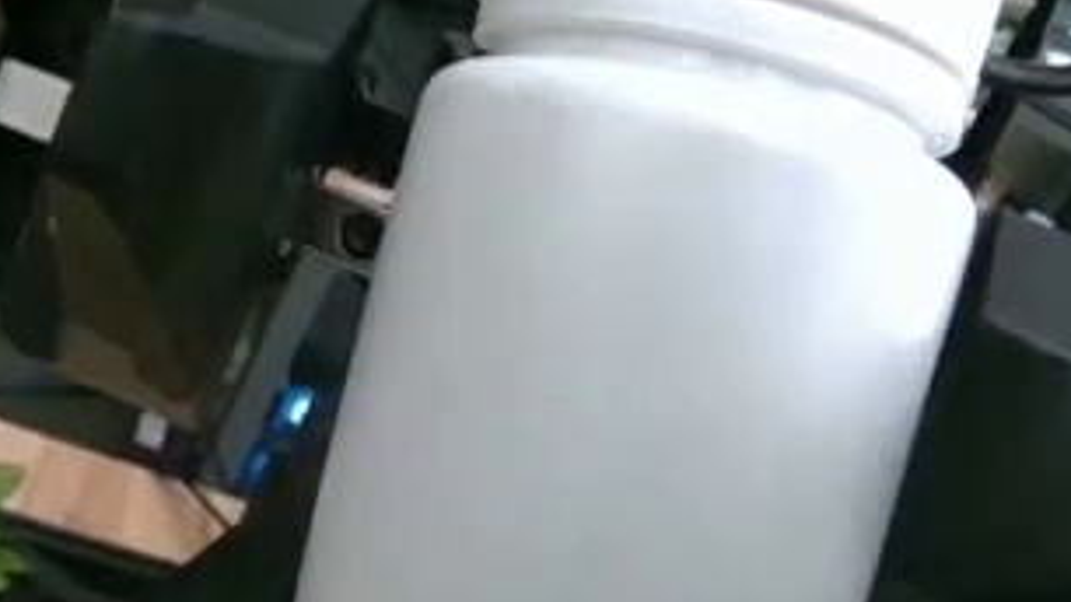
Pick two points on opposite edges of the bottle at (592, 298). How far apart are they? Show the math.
Physical size ≈ 3.8 cm
Endpoints: (387, 238), (921, 395)
Apparent size = sqrt((921 - 387)^2 + (395 - 238)^2) = 557 px
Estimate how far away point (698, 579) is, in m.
0.071
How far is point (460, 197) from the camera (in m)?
0.074
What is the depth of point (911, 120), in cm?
7.4
